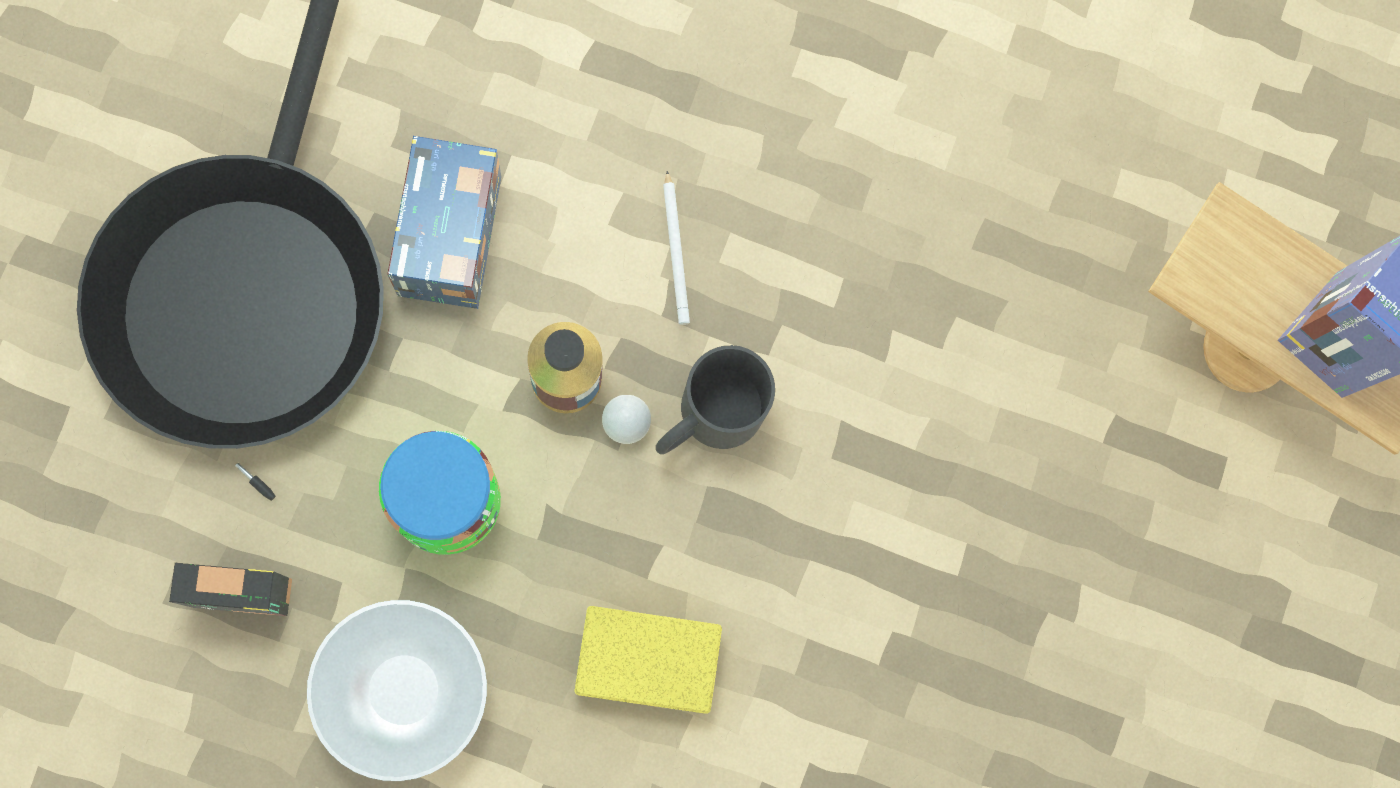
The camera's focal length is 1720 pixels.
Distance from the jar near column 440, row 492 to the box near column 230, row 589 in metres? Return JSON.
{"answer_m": 0.17}

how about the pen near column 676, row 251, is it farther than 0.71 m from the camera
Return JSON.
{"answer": true}

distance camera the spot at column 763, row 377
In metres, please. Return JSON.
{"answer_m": 1.36}

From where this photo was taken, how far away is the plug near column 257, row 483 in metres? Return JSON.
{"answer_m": 1.37}

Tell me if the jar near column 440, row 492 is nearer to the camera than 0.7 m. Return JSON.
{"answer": false}

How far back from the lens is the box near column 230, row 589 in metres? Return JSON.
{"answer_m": 1.29}

